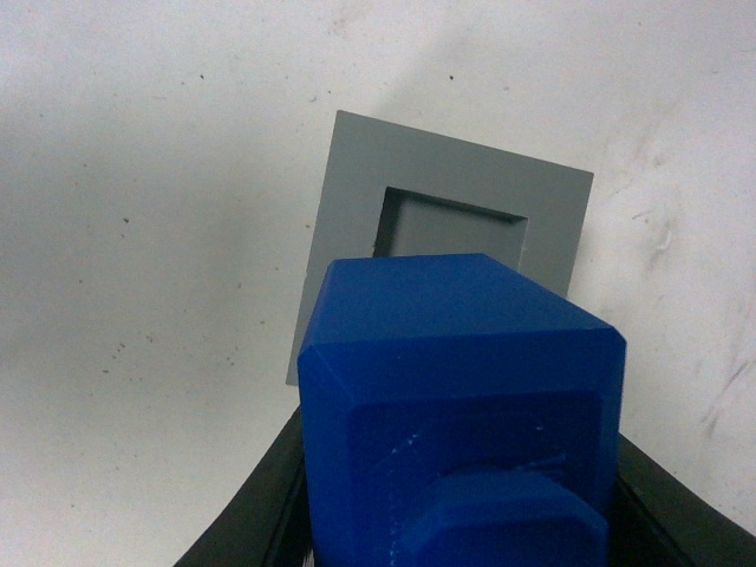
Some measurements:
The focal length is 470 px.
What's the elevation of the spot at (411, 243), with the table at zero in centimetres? Its height is 6.4 cm.
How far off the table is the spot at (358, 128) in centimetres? Its height is 7.9 cm.
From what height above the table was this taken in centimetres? The camera is at 23.6 cm.
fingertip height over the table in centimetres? I'd estimate 13.9 cm.
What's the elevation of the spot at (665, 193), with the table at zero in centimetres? Its height is 0.0 cm.
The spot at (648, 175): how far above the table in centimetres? Its height is 0.0 cm.
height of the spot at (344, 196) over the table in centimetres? It's 7.8 cm up.
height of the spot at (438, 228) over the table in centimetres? It's 6.4 cm up.
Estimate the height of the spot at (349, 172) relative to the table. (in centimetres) It's 7.8 cm up.
